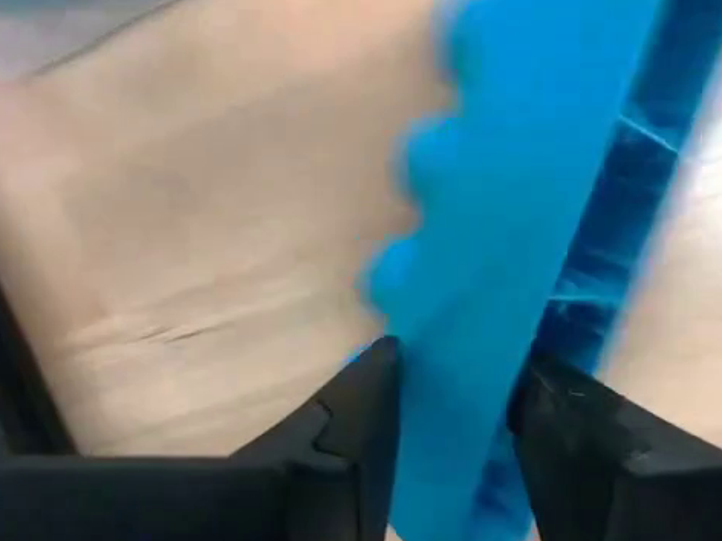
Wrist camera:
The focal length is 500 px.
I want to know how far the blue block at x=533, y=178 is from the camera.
8.3 cm
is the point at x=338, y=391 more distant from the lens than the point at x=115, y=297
No
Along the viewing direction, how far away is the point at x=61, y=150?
16.6 cm
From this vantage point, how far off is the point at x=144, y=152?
15.9 cm
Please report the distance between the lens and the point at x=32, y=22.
16.0 cm
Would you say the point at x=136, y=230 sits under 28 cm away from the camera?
Yes
